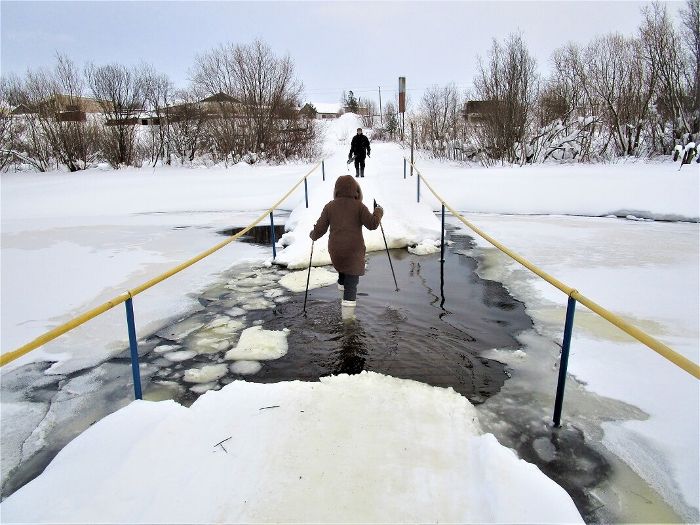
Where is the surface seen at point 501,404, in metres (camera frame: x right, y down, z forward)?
(1.23, 1.15, 3.51)

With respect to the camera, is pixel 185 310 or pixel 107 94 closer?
pixel 185 310

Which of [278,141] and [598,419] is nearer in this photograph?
[598,419]

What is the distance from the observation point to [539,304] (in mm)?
5742

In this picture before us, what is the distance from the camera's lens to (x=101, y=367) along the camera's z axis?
4320 mm

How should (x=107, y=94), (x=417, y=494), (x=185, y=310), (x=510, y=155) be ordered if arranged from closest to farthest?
1. (x=417, y=494)
2. (x=185, y=310)
3. (x=510, y=155)
4. (x=107, y=94)

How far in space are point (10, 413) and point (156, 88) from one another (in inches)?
1104

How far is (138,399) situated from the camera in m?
3.11

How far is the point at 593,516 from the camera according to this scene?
2412mm

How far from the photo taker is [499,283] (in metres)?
6.71

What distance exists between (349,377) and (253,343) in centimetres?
144

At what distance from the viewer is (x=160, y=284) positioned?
22.7 ft

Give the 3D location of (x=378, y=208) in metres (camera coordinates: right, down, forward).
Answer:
(0.32, -0.61, 4.91)

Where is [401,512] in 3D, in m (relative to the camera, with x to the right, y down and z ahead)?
(0.25, 1.23, 2.13)

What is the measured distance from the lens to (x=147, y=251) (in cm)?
902

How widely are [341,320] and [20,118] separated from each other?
28.8m

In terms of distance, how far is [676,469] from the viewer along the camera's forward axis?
2719 millimetres

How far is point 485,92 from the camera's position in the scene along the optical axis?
853 inches

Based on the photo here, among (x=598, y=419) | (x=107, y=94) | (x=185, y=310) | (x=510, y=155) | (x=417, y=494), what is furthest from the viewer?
(x=107, y=94)

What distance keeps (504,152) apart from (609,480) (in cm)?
2122

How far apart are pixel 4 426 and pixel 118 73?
28.2 m

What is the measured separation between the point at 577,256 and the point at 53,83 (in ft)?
97.3

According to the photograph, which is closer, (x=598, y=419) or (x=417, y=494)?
(x=417, y=494)
